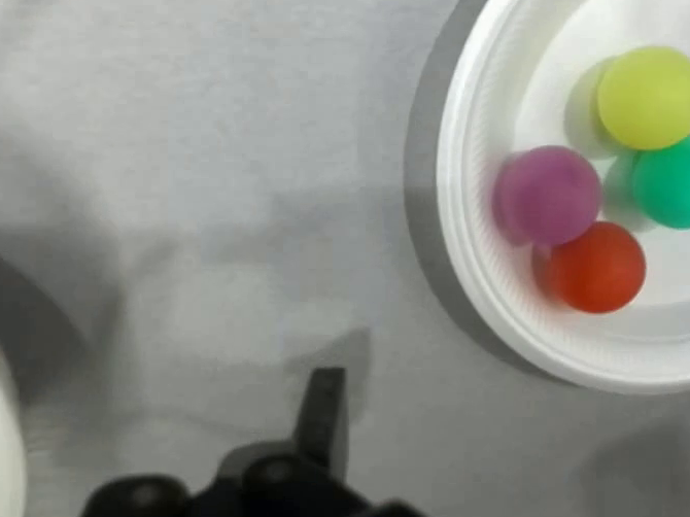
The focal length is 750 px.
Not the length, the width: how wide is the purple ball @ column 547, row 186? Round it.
4 centimeters

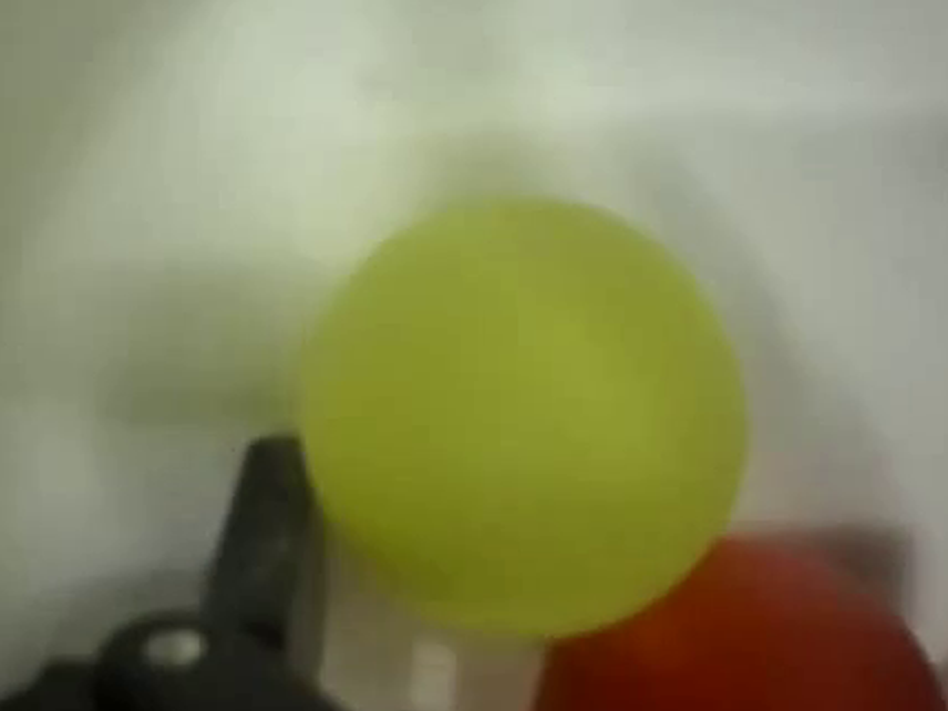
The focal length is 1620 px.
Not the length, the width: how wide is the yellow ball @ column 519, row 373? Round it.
4 centimeters

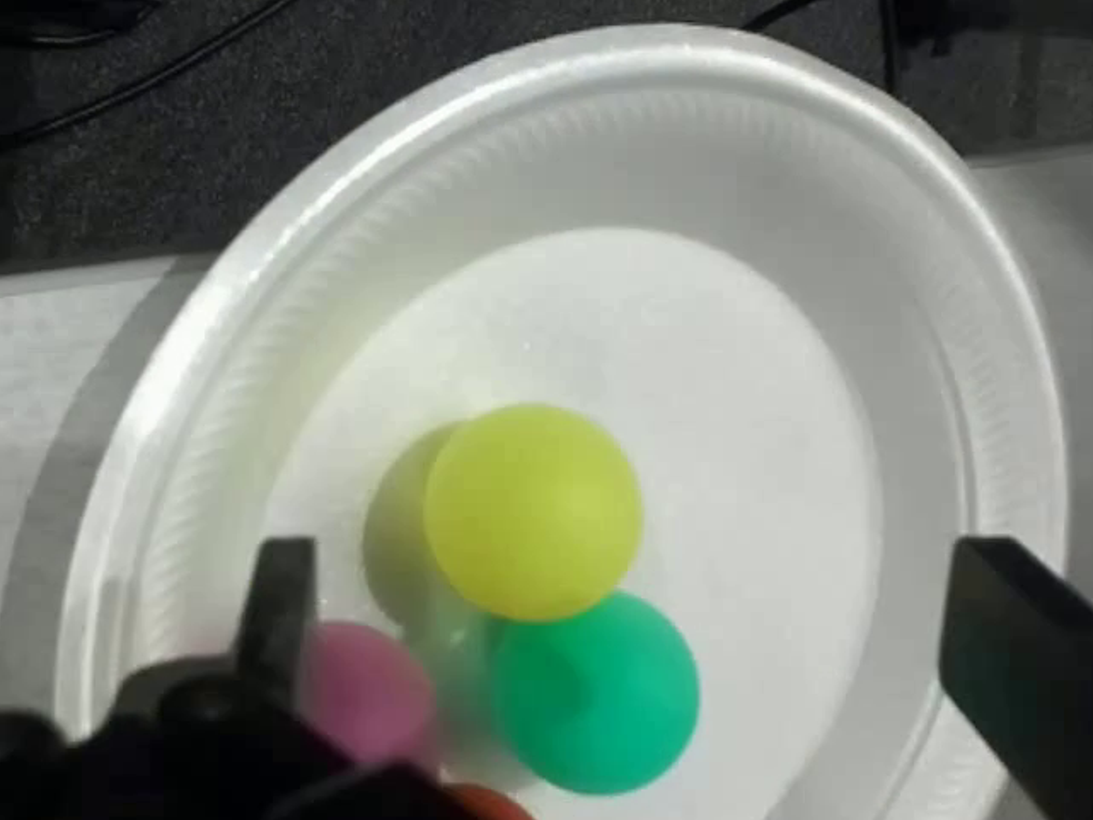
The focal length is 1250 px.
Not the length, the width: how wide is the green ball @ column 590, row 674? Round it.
4 centimeters

